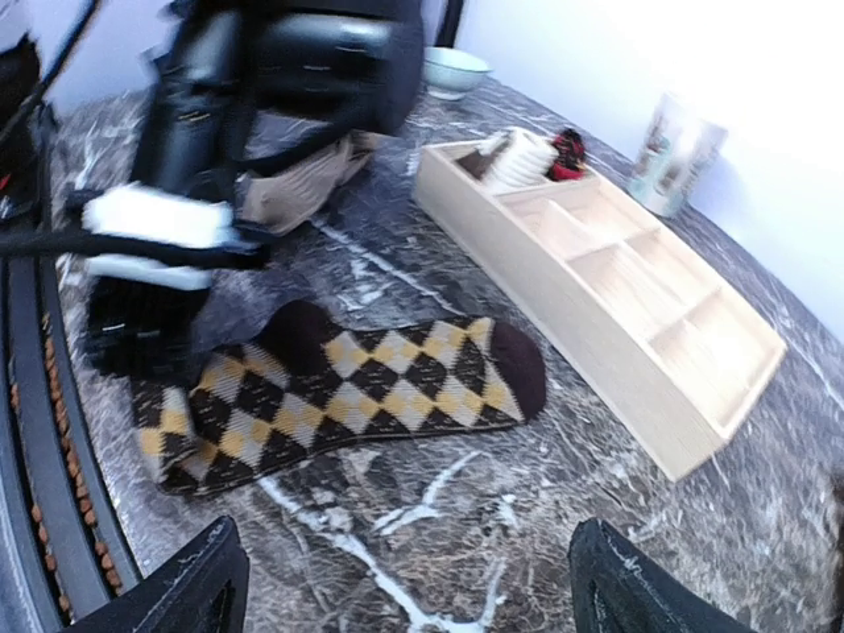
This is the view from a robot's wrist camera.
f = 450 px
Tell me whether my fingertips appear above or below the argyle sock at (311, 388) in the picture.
Below.
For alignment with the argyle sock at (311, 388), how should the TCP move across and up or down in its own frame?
Left by 0.054 m and down by 0.050 m.
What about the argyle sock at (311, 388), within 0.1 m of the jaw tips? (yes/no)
No.
